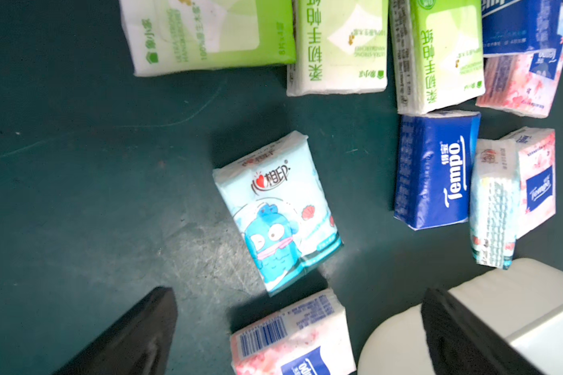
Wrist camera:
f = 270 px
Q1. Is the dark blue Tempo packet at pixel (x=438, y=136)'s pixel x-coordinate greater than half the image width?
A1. Yes.

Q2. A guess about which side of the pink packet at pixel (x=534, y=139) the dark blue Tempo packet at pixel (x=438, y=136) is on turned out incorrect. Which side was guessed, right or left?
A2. Right.

